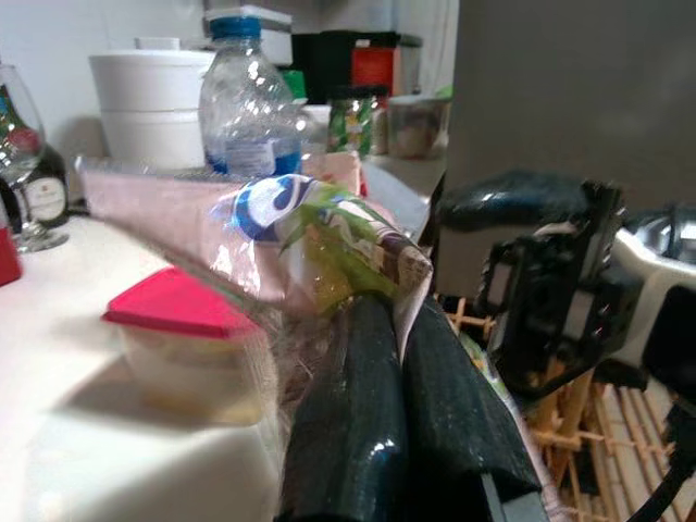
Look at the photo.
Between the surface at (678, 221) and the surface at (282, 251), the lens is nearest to the surface at (282, 251).
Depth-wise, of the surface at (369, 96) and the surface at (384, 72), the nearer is the surface at (369, 96).
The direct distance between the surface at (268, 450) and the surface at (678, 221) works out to 23.2 cm.
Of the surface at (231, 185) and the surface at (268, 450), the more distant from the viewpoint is the surface at (268, 450).
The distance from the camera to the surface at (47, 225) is 53.4 cm.
